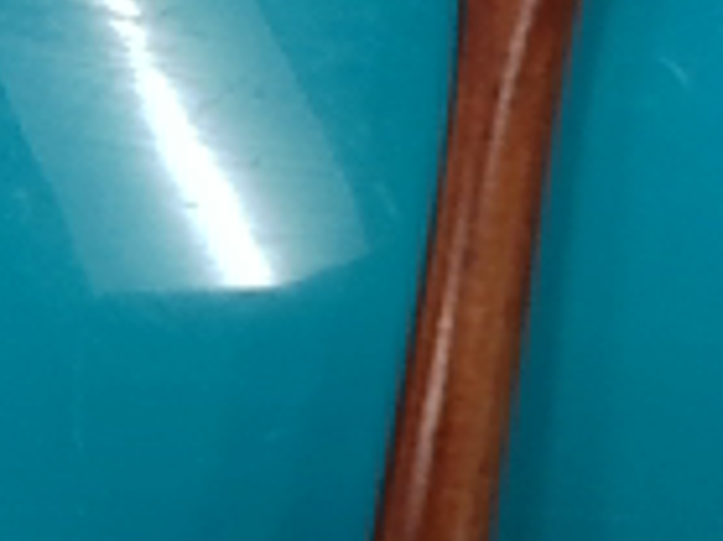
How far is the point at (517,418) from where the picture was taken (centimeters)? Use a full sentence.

Looking through the camera, the point at (517,418) is about 13.0 cm away.

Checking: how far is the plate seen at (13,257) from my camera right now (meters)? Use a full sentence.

In this image, the depth of the plate seen at (13,257) is roughly 0.136 m.

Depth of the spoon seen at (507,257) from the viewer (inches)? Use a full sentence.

The spoon seen at (507,257) lies at roughly 4.8 in from the camera.

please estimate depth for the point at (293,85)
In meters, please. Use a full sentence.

From where the picture was taken, the point at (293,85) is about 0.133 m away.

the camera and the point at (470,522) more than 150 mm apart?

no

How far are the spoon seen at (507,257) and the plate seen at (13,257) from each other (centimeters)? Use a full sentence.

The Euclidean distance from the spoon seen at (507,257) to the plate seen at (13,257) measures 4.3 cm.

